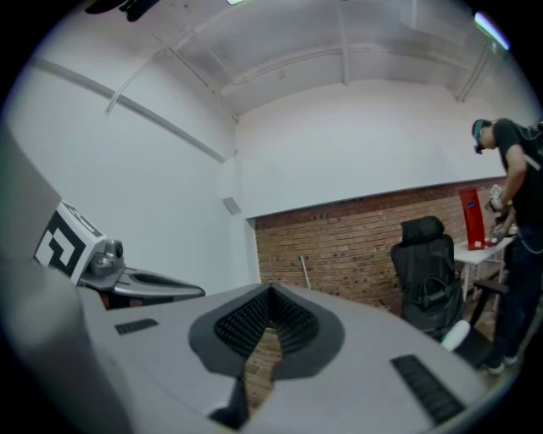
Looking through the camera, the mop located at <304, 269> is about 1227 millimeters away.
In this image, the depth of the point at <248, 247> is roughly 1378 millimeters.
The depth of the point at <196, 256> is 958 millimeters.
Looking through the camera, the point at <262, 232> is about 1504 millimeters away.
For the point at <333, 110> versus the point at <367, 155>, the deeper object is the point at <333, 110>.
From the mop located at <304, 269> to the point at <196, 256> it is 1015 millimeters.
